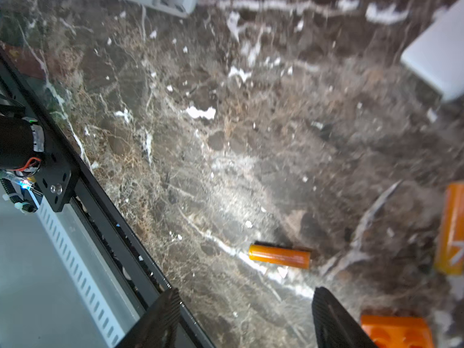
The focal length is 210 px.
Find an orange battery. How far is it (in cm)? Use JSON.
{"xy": [461, 191], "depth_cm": 9.8}
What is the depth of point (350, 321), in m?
0.07
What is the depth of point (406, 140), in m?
0.11
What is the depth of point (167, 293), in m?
0.09
